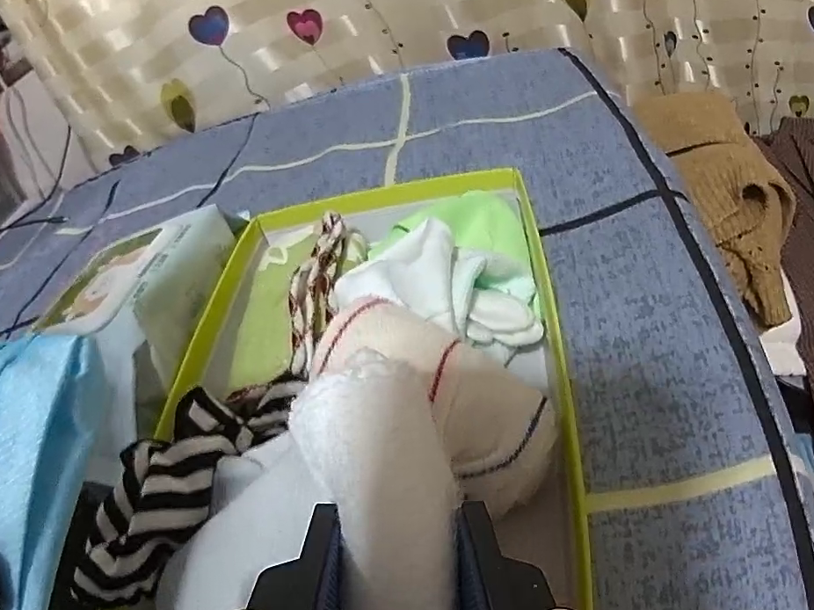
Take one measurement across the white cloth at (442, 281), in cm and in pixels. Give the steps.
Real size ~ 6.8 cm
Endpoints: (370, 258), (533, 311)
Size in pixels = sqrt((533 - 370)**2 + (311 - 258)**2) = 171 px
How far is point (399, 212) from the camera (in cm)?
28.0
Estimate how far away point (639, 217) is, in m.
0.242
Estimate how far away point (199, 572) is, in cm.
13.0
